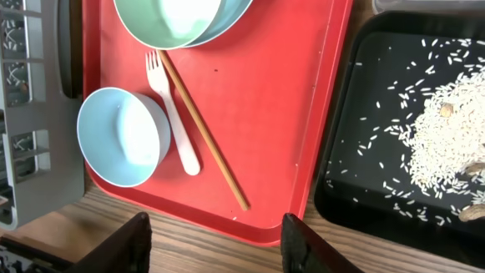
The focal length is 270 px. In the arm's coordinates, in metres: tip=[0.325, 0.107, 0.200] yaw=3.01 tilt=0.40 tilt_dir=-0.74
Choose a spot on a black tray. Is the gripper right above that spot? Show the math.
Black tray: at (454, 240)
Going straight down, the gripper lands at: (281, 122)
Gap right in the picture ≈ 0.161 m
Gap up in the picture ≈ -0.098 m
Picture right, in the arm's axes = (cos(yaw), sin(yaw)) = (cos(3.01), sin(3.01)) = (-0.991, 0.131)
Picture up, in the arm's axes = (-sin(yaw), cos(yaw)) = (-0.131, -0.991)
Move = gap right · picture right + gap up · picture up = 0.161 · (-0.991, 0.131) + (-0.098) · (-0.131, -0.991) = (-0.147, 0.118) m
New position = tip + move = (0.325, 0.107) + (-0.147, 0.118) = (0.178, 0.225) m
Length of the move = √((-0.147)² + 0.118²) = 0.189 m
Lined up (within 0.02 m)? 0.189 ≥ 0.02, so no
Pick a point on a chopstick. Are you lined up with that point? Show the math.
Chopstick: at (176, 79)
Going straight down, the gripper lands at: (281, 122)
Gap right in the picture ≈ -0.120 m
Gap up in the picture ≈ 0.043 m
Picture right, in the arm's axes = (cos(yaw), sin(yaw)) = (cos(3.01), sin(3.01)) = (-0.991, 0.131)
Picture up, in the arm's axes = (-sin(yaw), cos(yaw)) = (-0.131, -0.991)
Move = gap right · picture right + gap up · picture up = -0.120 · (-0.991, 0.131) + 0.043 · (-0.131, -0.991) = (0.113, -0.058) m
New position = tip + move = (0.325, 0.107) + (0.113, -0.058) = (0.438, 0.049) m
Length of the move = √(0.113² + (-0.058)²) = 0.127 m
Lined up (within 0.02 m)? 0.127 ≥ 0.02, so no
